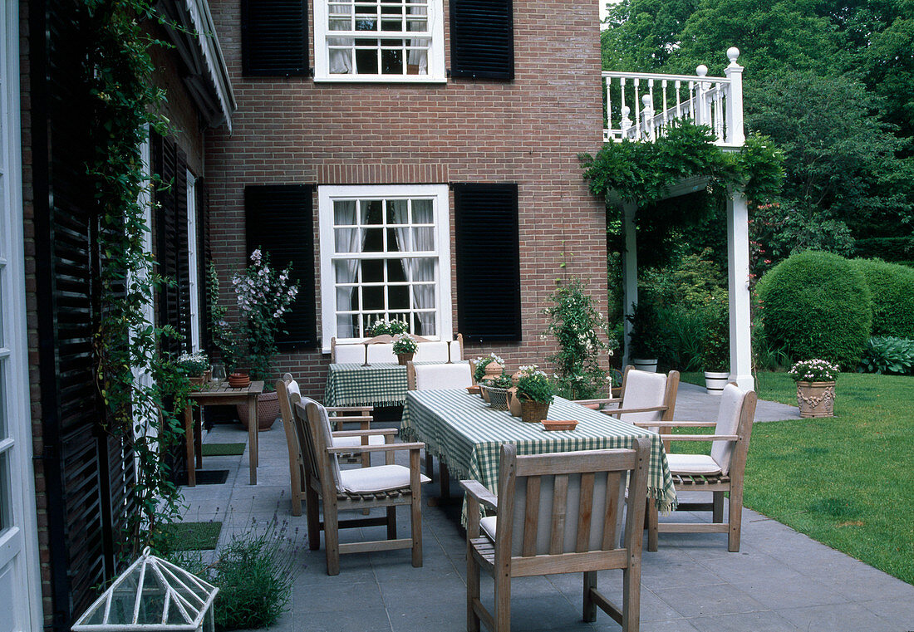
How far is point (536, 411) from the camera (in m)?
4.348
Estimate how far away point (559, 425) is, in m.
4.039
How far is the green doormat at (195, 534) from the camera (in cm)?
457.4
